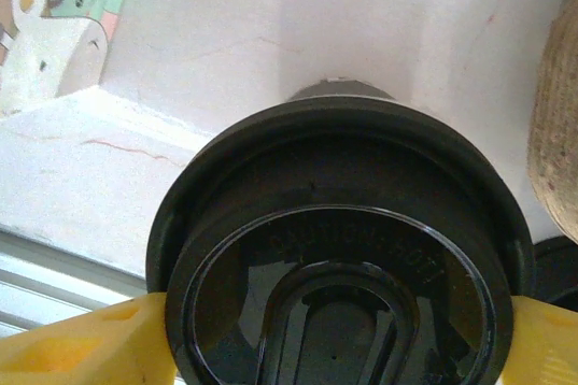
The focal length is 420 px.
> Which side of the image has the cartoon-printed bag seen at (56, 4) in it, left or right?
left
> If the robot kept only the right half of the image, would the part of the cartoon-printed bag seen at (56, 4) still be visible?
no
